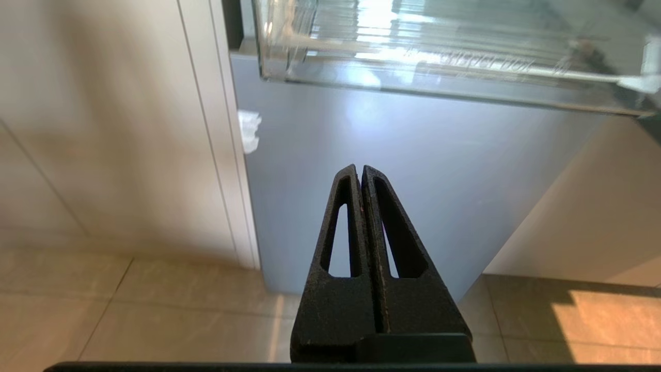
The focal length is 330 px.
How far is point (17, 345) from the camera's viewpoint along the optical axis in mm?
940

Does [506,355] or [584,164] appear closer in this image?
[584,164]

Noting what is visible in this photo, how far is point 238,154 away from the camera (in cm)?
77.2

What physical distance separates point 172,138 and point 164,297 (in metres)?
0.58

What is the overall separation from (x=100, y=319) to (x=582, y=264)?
4.751ft

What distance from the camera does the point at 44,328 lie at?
975 millimetres

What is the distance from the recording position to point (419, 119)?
1.876 feet

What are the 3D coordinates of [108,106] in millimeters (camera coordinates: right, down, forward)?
(-464, -164, 695)

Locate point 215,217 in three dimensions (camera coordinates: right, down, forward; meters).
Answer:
(-0.326, 0.089, 0.945)

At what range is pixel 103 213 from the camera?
970 millimetres

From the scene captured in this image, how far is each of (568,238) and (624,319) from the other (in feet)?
1.62

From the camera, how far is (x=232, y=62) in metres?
0.52

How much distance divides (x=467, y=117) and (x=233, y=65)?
391 millimetres

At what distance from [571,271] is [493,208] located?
20.64 inches

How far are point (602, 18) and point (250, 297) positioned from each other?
1.05m

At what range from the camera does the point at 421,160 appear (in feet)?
2.09

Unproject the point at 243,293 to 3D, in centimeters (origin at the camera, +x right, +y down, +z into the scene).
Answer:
(-28.3, 34.8, 107.7)

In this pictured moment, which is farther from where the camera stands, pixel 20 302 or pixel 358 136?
pixel 20 302

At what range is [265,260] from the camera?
3.071ft

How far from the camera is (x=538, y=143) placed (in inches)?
23.39

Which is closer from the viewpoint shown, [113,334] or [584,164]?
[584,164]
